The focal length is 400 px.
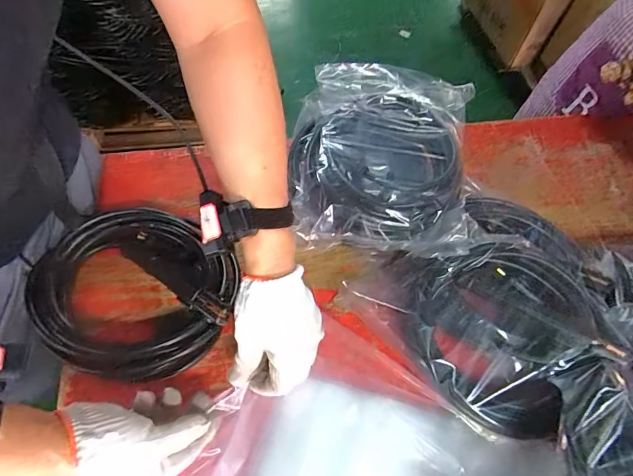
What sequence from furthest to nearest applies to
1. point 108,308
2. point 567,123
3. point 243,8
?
point 567,123
point 108,308
point 243,8

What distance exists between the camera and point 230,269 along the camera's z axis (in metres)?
0.54

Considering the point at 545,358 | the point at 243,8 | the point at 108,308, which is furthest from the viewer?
the point at 108,308

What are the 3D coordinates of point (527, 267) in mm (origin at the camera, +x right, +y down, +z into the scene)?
(275, 38, 516)

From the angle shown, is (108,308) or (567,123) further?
(567,123)

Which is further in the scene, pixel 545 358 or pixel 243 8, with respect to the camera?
pixel 545 358

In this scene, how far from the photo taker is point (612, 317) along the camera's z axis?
0.50 m

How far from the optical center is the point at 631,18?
650 mm

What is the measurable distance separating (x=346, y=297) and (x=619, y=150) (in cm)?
61.7

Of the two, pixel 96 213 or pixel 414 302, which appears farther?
pixel 96 213

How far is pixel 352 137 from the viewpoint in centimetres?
59.1

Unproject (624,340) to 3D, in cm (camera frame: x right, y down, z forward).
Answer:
(36.7, 12.2, 47.0)

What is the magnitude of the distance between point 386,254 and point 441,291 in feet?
0.35

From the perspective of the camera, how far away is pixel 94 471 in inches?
13.21

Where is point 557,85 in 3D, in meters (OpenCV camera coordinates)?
(0.484, -0.306, 0.796)

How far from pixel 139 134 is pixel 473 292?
51.9cm

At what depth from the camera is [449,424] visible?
0.48 metres

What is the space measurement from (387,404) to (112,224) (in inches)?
16.78

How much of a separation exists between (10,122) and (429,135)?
507 mm

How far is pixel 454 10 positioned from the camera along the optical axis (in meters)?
2.15

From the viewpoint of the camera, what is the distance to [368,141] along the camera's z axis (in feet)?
2.02

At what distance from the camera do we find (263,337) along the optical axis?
40.7cm

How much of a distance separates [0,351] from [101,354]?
0.14 meters
